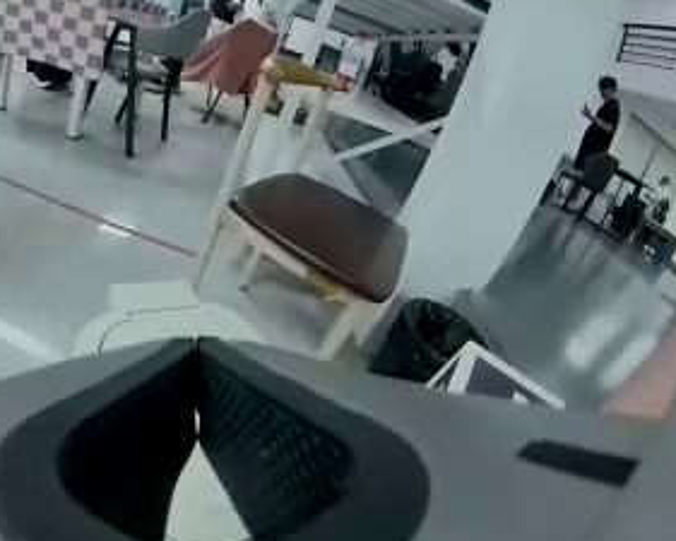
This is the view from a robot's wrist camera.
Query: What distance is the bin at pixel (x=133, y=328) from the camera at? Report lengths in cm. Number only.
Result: 34.2
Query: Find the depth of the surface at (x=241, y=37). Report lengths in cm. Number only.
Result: 216.7
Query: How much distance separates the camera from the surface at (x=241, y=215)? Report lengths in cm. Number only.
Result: 64.8
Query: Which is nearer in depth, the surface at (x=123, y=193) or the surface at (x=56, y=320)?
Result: surface at (x=56, y=320)
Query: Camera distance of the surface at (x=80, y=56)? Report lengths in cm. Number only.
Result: 108.6
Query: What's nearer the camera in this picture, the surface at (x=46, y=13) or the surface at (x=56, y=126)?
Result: surface at (x=46, y=13)
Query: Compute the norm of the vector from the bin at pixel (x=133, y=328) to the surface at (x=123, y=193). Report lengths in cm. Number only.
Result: 108.3
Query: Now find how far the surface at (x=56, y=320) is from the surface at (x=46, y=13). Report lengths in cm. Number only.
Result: 140.5
